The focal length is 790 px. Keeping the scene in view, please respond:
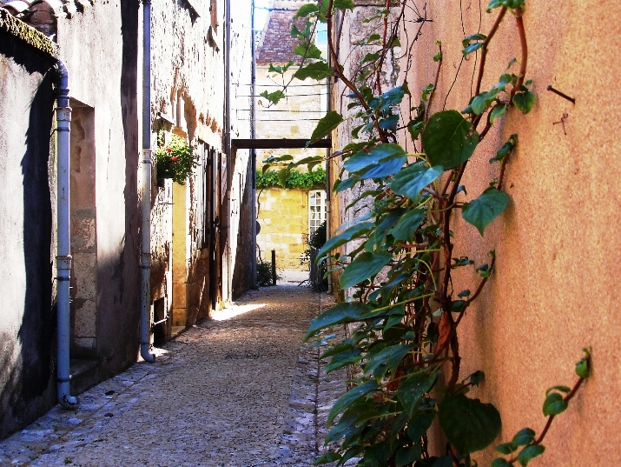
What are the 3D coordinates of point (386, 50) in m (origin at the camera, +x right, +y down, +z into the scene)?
(0.33, -0.79, 3.39)

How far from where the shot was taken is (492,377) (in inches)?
64.1

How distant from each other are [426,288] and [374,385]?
0.28 m

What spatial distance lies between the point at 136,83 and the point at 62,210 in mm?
2424

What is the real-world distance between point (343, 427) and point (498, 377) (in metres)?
0.57

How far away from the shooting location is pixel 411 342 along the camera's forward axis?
207cm

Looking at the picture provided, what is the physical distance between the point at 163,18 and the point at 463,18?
6.68 metres

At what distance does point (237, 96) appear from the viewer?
602 inches

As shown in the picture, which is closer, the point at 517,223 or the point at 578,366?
the point at 578,366

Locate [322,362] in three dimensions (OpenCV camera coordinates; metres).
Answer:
(0.11, 1.13, 6.95)

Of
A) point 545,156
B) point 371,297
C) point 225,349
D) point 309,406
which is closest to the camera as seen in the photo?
point 545,156

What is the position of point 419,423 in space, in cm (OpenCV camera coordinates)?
(24, 41, 170)

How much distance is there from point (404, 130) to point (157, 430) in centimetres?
231

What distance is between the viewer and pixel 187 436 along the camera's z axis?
14.7ft

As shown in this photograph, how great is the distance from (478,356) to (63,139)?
4.08 metres

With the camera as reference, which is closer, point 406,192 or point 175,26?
point 406,192

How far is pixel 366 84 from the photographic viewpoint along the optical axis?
3.78 m

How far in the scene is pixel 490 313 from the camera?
165 cm

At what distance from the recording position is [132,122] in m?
7.24

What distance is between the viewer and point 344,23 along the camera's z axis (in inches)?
272

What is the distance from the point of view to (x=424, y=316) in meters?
2.05

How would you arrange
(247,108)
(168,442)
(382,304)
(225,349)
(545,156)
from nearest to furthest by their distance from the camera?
(545,156), (382,304), (168,442), (225,349), (247,108)

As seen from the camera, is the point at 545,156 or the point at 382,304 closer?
the point at 545,156
